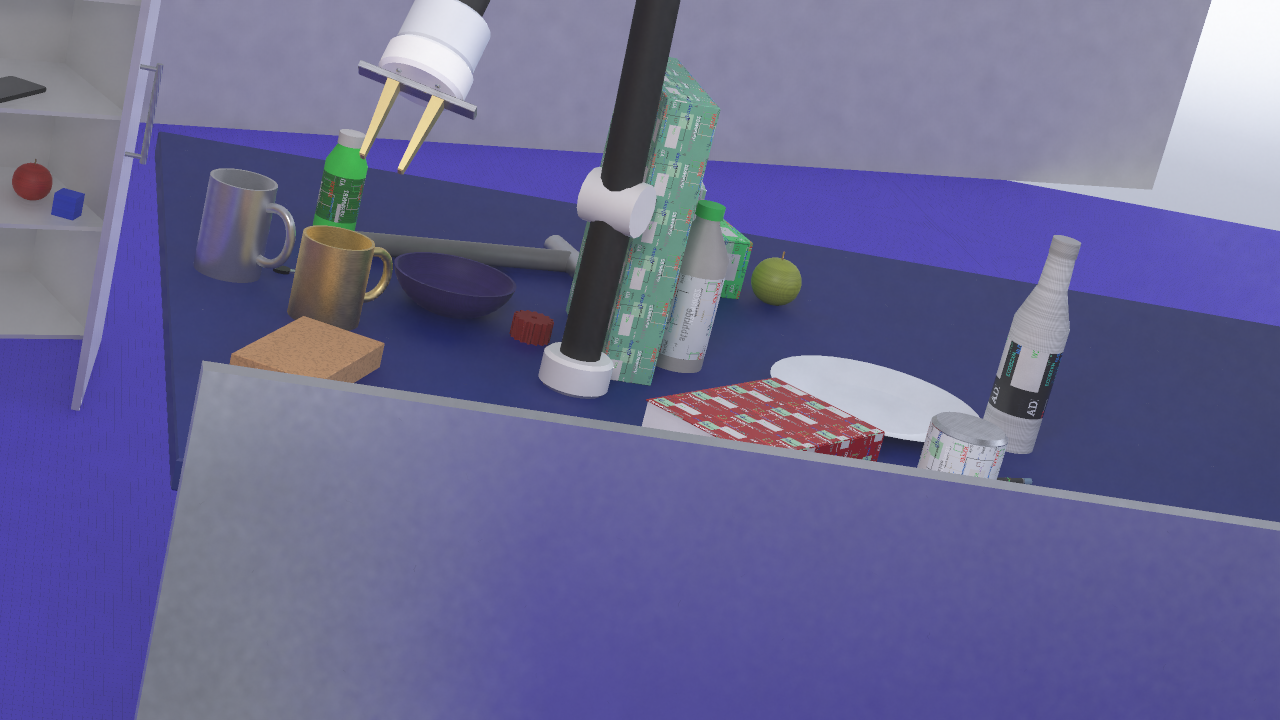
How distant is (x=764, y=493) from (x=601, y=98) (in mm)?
4588

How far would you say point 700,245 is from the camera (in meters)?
2.527

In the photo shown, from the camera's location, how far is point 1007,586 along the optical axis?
79.88 inches

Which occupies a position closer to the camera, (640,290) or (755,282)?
(640,290)

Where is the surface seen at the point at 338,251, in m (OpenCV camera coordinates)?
(-0.297, -0.107, 2.400)

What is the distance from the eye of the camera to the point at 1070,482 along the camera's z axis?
2.528 m

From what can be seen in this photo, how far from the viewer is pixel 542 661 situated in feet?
6.457

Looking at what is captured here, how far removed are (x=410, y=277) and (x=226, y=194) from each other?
8.13 inches

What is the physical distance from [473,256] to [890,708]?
2.925ft

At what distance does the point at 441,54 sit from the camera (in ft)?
6.334

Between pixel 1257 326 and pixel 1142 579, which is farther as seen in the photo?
pixel 1257 326

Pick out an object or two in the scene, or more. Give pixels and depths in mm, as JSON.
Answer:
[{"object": "bowl", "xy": [453, 284], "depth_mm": 2622}]

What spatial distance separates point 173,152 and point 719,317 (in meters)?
0.683

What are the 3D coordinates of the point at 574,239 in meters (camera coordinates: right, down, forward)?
(-0.079, -0.146, 2.944)

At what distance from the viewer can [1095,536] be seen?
6.654 ft

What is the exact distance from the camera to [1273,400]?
3005mm

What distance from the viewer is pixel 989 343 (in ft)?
9.662

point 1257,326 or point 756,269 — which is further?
point 1257,326
